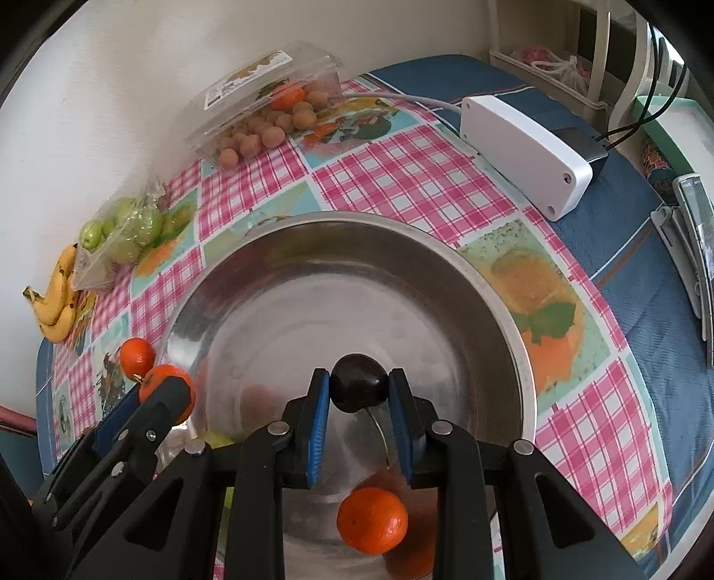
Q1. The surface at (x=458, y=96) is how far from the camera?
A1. 22.6 cm

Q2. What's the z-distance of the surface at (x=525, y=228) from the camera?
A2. 15.8 cm

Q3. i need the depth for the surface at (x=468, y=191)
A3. 17.8 cm

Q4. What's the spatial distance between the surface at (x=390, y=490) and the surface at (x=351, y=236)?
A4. 14.8 cm

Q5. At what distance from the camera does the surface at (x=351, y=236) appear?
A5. 15.9 cm

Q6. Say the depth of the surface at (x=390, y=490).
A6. 12.6 cm

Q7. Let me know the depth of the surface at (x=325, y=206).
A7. 20.3 cm

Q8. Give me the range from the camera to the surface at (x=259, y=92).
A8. 18.3 cm

